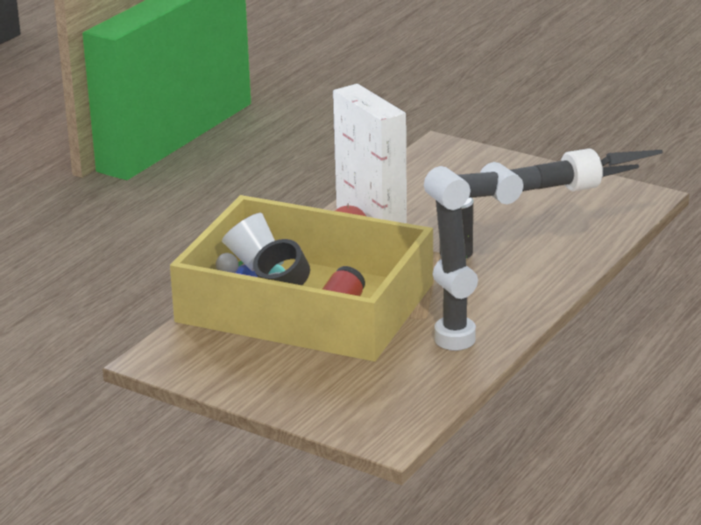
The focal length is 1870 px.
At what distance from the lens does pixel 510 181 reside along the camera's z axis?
3278 mm

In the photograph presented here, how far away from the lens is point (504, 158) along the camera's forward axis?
13.219ft

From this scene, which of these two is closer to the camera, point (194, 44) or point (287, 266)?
point (287, 266)

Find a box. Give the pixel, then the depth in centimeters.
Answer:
(370,154), 363.5 centimeters

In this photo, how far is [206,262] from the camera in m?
3.509

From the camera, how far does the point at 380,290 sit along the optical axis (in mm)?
3295

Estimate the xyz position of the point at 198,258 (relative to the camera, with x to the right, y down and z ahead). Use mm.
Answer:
(-283, -7, 3472)

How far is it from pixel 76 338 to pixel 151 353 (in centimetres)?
154.4

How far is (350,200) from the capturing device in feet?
12.331

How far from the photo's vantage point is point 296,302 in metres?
3.321

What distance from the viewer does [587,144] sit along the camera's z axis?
229.08 inches

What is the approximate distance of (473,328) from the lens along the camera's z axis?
334.5cm

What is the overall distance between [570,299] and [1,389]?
174.5 cm

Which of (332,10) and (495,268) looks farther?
(332,10)

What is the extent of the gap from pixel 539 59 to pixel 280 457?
2.499 metres

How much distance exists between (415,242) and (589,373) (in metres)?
1.337

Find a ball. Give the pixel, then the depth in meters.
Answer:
[227, 263], 3.452 meters

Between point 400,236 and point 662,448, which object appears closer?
point 400,236

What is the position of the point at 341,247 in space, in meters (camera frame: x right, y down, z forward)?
(-0.018, -0.029, 3.584)
